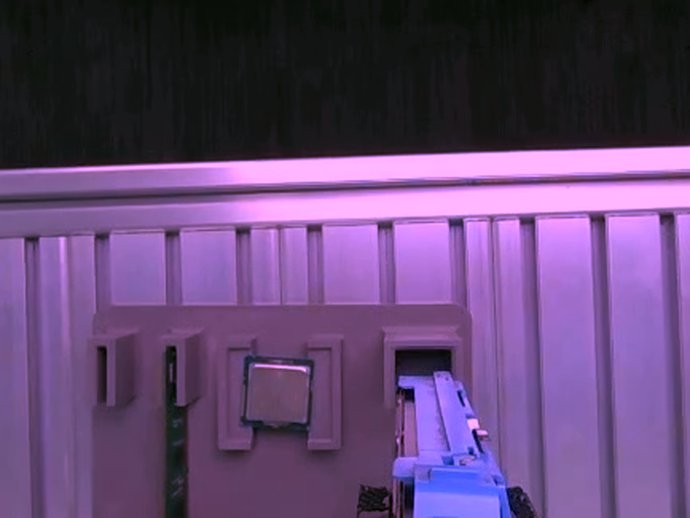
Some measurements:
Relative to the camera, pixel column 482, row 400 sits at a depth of 34 centimetres.
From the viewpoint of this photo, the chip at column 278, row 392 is 34 centimetres away.
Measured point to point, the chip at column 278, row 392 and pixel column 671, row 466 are 22 centimetres apart.
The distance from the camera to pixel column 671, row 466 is 34 centimetres.
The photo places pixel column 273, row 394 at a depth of 34 centimetres.
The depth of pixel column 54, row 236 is 37 centimetres.
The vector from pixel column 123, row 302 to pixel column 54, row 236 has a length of 5 centimetres.
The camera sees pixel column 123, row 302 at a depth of 36 centimetres.
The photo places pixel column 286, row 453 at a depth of 35 centimetres.
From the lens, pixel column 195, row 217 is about 36 centimetres away.
